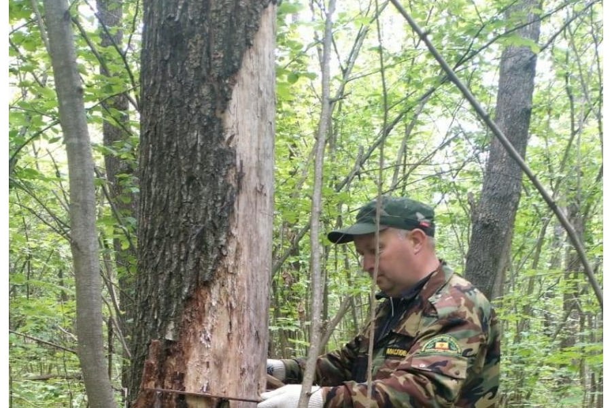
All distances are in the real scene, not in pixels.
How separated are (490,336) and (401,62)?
2.46 metres

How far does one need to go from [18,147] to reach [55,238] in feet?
12.5

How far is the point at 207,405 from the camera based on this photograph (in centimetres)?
151

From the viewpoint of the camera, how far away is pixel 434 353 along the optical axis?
6.13 feet

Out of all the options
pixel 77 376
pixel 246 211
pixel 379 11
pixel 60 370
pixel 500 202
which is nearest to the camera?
pixel 246 211

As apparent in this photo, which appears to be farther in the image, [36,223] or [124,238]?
[36,223]

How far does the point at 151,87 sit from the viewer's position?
1715mm

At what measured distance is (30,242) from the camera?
644cm

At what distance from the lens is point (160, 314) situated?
157cm

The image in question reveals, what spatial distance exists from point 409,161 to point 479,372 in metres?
5.69

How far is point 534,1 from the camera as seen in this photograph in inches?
194

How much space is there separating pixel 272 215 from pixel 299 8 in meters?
2.06

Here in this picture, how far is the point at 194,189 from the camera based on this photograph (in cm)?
159

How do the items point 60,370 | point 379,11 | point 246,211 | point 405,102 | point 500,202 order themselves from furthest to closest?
1. point 60,370
2. point 500,202
3. point 405,102
4. point 379,11
5. point 246,211

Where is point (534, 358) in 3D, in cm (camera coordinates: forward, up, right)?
(560, -164, 242)

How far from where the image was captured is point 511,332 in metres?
7.45

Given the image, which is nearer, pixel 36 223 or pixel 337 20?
pixel 337 20

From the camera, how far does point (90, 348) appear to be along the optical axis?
2352 millimetres

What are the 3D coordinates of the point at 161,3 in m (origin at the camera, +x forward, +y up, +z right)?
(1.70, 0.65, -0.46)

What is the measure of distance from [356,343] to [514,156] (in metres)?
1.21

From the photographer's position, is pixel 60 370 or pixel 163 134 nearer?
pixel 163 134

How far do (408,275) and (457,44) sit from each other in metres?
2.18

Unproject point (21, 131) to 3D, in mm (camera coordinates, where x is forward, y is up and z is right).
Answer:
(3639, 499, -1961)
